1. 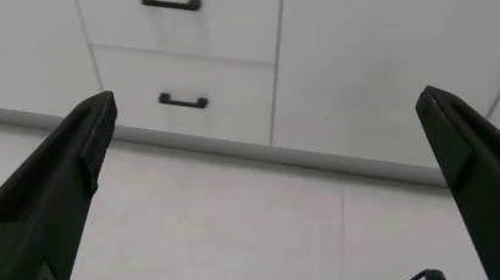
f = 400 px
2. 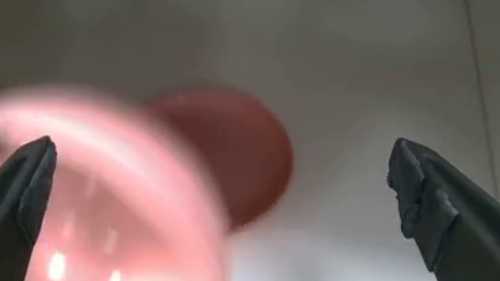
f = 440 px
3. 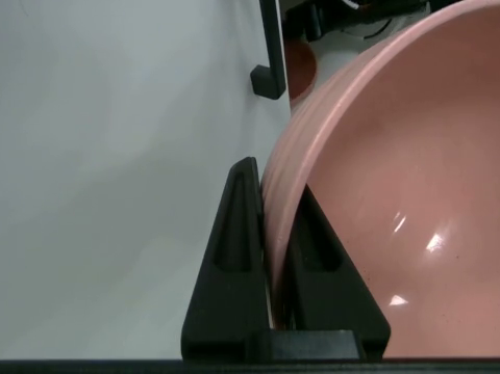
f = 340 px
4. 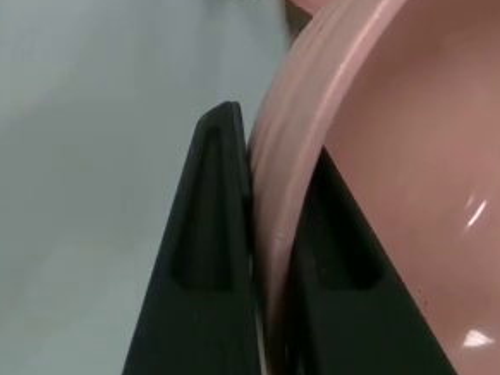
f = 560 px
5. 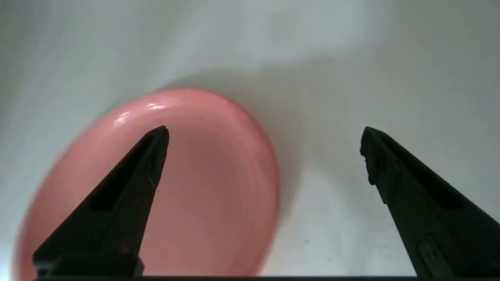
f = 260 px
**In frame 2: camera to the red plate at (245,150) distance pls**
The depth of the red plate at (245,150) is 36 cm.

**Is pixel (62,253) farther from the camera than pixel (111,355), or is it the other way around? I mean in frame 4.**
Between pixel (62,253) and pixel (111,355), the object deeper in the scene is pixel (111,355).

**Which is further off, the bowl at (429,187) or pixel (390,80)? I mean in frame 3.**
Seen from the camera, of the bowl at (429,187) and pixel (390,80) the further one is the bowl at (429,187).

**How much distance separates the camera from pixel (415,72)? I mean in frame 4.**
The scene depth at pixel (415,72) is 15 cm.

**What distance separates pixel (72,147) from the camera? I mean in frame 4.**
The scene depth at pixel (72,147) is 18 cm.

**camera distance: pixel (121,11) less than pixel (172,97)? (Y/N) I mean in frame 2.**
N

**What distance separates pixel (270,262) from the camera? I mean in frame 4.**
Pixel (270,262) is at a depth of 8 cm.

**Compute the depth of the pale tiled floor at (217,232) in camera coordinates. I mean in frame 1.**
Measured from the camera, the pale tiled floor at (217,232) is 82 cm away.

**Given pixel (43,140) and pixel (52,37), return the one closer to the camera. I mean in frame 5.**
Depth-wise, of pixel (43,140) and pixel (52,37), the nearer is pixel (43,140).

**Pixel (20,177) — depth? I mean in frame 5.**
The z-distance from the camera to pixel (20,177) is 22 cm.

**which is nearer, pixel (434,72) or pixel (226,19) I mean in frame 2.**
Between pixel (434,72) and pixel (226,19), the lens is nearest to pixel (434,72).

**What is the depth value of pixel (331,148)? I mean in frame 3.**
The picture puts pixel (331,148) at a depth of 14 cm.

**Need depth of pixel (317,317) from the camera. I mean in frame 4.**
Pixel (317,317) is at a depth of 7 cm.

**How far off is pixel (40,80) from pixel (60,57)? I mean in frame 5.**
The distance from pixel (60,57) to pixel (40,80) is 3 cm.

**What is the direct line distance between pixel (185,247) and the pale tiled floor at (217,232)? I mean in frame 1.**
The actual distance between pixel (185,247) and the pale tiled floor at (217,232) is close to 7 cm.

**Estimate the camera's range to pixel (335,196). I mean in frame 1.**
Seen from the camera, pixel (335,196) lies at a depth of 89 cm.

